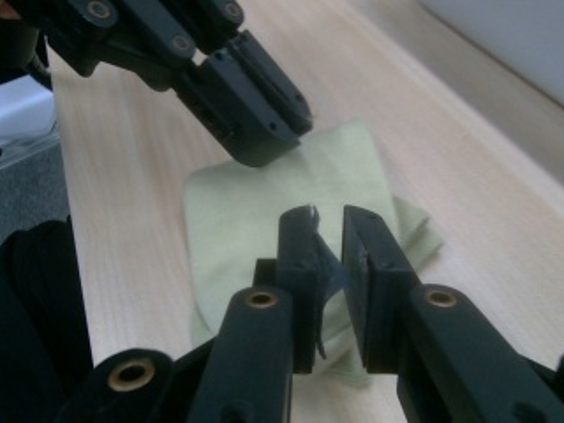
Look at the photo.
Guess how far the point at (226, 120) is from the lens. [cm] 12.6
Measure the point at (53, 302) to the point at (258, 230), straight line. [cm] 19.7
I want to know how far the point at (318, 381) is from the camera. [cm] 13.6
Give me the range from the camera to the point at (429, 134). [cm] 18.5
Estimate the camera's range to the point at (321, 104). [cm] 20.8
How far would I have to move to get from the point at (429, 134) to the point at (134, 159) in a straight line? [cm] 15.4
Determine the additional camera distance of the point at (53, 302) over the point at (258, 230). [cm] 10.7
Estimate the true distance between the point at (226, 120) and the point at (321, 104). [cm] 9.6
